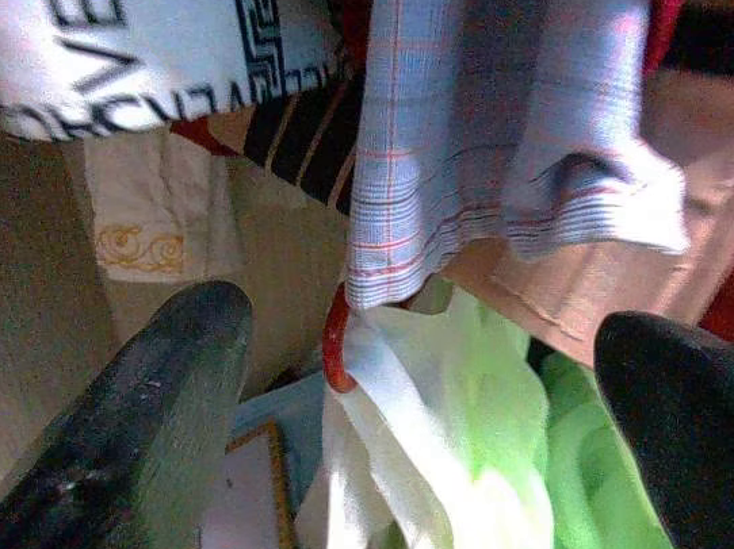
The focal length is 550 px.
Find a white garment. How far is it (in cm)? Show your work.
Position in the image: (163, 211)
Opposite edges: (94, 217), (229, 197)
Span in pixels = sqrt((229 - 94)**2 + (217 - 197)**2) = 136 px
Real span ~ 8.8 cm
Distance from the camera = focal length * real span / span in pixels = 550 * 8.8 / 136 = 35.6 cm
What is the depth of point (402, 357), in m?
0.205
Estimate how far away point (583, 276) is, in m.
0.155
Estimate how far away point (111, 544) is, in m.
0.055
